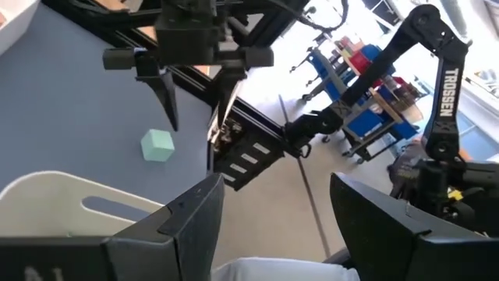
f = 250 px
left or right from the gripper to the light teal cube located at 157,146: Left
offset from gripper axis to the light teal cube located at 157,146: 13.0cm to the left, then 5.8cm down
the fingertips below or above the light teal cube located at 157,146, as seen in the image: Below
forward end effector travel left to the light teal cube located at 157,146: 20.2cm
